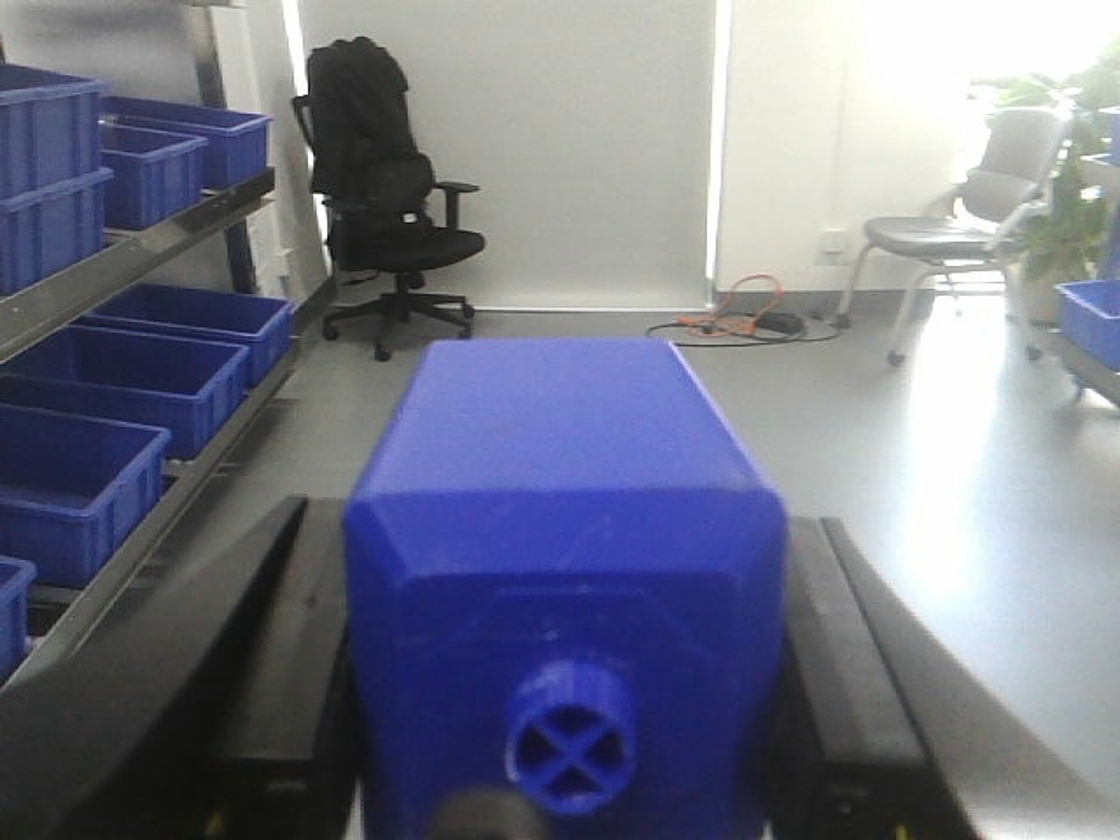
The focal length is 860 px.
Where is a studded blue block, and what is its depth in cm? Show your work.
Location: (560, 455)
Opposite edges: (347, 588), (783, 588)
Apparent span = 783 - 347 = 436 px
Actual span ≈ 4.1 cm
Distance = focal length × actual span / apparent span = 860 × 4.1 / 436 = 8.1 cm
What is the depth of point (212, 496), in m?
2.212
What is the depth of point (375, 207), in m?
3.039
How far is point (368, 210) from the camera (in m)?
3.036
